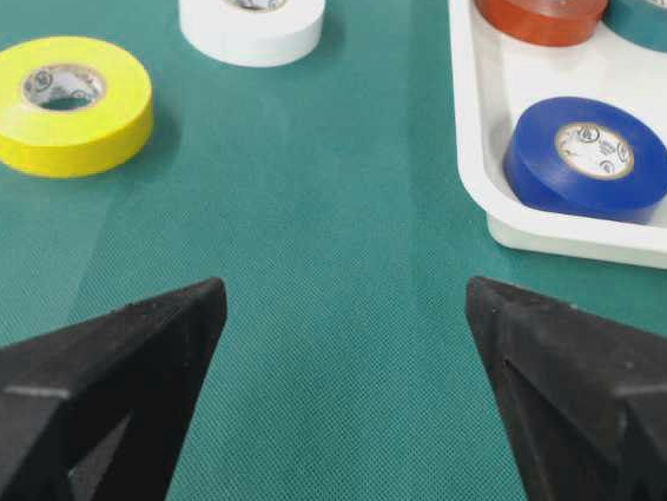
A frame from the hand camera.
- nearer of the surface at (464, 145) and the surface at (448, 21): surface at (464, 145)
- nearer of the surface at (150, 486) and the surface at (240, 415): surface at (150, 486)
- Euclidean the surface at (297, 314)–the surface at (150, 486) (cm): 17.1
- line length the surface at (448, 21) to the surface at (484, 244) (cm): 16.3
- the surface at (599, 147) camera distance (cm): 32.6
